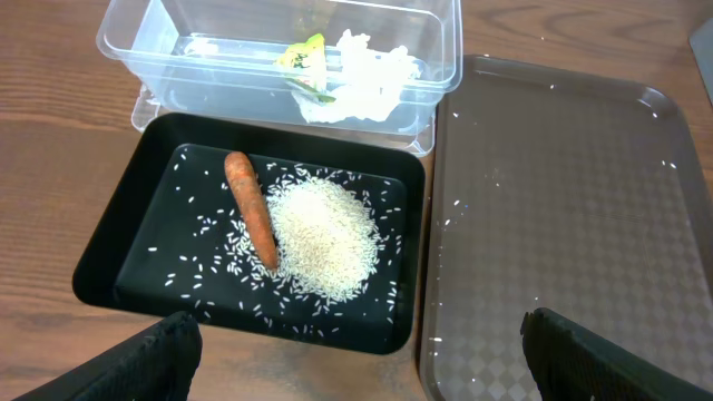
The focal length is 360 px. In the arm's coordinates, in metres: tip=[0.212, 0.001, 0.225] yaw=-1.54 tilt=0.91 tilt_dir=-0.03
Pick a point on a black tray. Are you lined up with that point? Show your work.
Black tray: pixel (149, 221)
Spot straight below the gripper: (332, 361)
Gap right in the picture ≈ -0.178 m
Gap up in the picture ≈ 0.119 m
Picture right, in the arm's axes = (cos(yaw), sin(yaw)) = (cos(-1.54), sin(-1.54)) = (0.031, -1.000)
Picture up, in the arm's axes = (-sin(yaw), cos(yaw)) = (1.000, 0.031)
Move = gap right * picture right + gap up * picture up = -0.178 * (0.031, -1.000) + 0.119 * (1.000, 0.031) = (0.113, 0.182) m
Goal = tip + move = (0.212, 0.001) + (0.113, 0.182) = (0.325, 0.183) m
Length of the move = sqrt(0.113^2 + 0.182^2) = 0.214 m
Lined up (within 0.02 m)? 0.214 >= 0.02, so no
